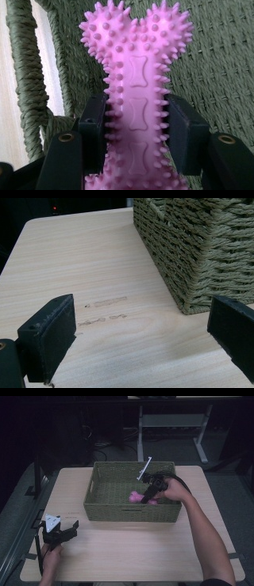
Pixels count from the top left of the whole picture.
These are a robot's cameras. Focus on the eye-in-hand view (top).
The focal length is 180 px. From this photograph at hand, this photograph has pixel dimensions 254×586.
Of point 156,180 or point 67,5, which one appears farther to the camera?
point 67,5

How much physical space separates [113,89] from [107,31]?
25 mm

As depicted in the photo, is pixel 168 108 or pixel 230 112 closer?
pixel 168 108

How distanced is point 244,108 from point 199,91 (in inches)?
1.69

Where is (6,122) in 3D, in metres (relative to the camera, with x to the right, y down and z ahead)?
(-0.146, 0.033, 0.214)

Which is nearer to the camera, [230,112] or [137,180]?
[137,180]

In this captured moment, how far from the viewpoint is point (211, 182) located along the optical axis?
0.208ft

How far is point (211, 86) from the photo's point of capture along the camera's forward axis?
0.604 ft

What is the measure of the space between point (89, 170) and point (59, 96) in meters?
0.153

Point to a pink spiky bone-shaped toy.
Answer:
(136, 81)

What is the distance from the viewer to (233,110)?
0.180 m

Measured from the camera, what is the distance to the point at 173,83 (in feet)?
0.616

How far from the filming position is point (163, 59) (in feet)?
0.260

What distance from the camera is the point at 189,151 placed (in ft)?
0.230

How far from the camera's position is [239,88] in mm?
181

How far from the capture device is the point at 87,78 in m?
0.186

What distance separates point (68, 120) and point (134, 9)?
154mm

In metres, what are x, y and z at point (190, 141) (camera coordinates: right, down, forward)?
(0.023, 0.017, 0.069)
